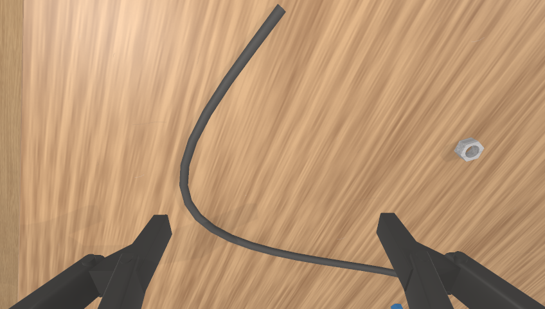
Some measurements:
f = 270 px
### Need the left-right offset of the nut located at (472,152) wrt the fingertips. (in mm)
131 millimeters right

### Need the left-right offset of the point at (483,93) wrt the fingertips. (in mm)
127 millimeters right

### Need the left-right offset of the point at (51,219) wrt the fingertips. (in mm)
158 millimeters left

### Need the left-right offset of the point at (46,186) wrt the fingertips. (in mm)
151 millimeters left

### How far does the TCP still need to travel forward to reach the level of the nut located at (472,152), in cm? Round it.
5 centimeters

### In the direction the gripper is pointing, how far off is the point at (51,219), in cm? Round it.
4 centimeters

